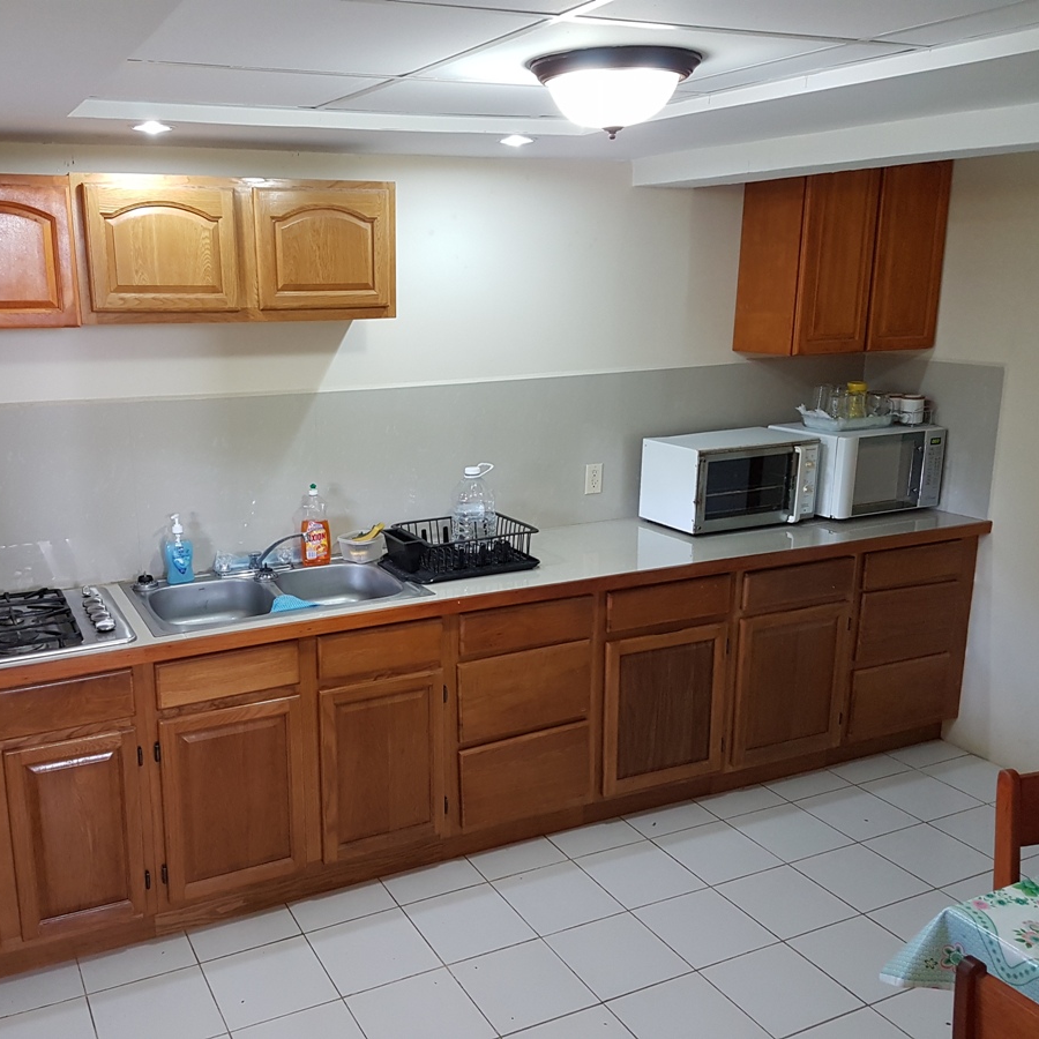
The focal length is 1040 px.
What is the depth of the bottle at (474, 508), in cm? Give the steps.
Endpoints: (474, 464), (474, 544)
True size ≈ 26.3 cm
Size in pixels = 544 - 464 = 80 px
Depth = focal length × true size / size in pixels = 1040 × 26.3 / 80 = 341.9 cm
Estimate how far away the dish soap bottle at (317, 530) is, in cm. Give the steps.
Endpoints: (312, 484), (317, 565)
True size ≈ 26.1 cm
Size in pixels = √((317 - 312)² + (565 - 484)²) = 81 px
Depth = focal length × true size / size in pixels = 1040 × 26.1 / 81 = 335.1 cm
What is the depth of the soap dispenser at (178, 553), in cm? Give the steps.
Endpoints: (175, 513), (179, 583)
True size ≈ 21.7 cm
Size in pixels = √((179 - 175)² + (583 - 513)²) = 70 px
Depth = focal length × true size / size in pixels = 1040 × 21.7 / 70 = 322.4 cm
